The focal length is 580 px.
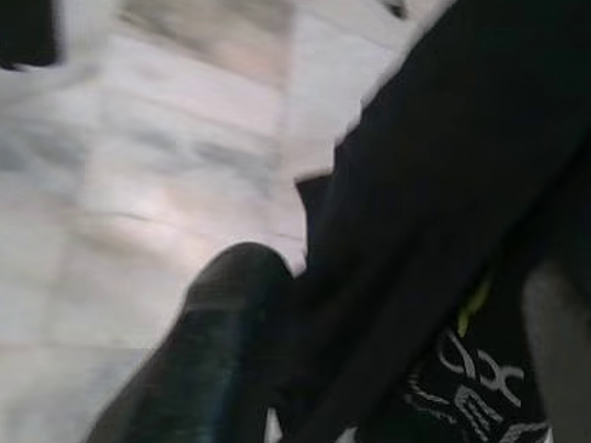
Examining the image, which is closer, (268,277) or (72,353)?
(268,277)

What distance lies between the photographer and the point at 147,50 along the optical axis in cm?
103.5

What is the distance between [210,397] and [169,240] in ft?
2.69

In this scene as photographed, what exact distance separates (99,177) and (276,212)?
0.874 feet

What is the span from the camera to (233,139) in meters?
0.97

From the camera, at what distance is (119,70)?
1001 mm

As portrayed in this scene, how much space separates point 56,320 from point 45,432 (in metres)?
0.15

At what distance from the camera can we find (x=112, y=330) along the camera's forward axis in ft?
2.59

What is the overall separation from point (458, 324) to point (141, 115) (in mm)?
757

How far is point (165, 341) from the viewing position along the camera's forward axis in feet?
0.23

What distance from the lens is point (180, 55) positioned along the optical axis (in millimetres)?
1043

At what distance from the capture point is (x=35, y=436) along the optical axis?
701 millimetres

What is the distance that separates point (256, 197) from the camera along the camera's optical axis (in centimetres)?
92.5

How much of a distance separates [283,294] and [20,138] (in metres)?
0.92

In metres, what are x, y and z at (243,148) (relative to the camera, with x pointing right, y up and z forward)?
(-0.084, 0.119, 0.967)

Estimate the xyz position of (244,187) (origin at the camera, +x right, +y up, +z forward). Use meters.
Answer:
(-0.079, 0.053, 0.931)

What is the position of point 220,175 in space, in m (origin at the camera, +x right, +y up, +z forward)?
(-0.117, 0.071, 0.932)

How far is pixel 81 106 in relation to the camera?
3.122 feet

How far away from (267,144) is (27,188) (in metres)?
0.36
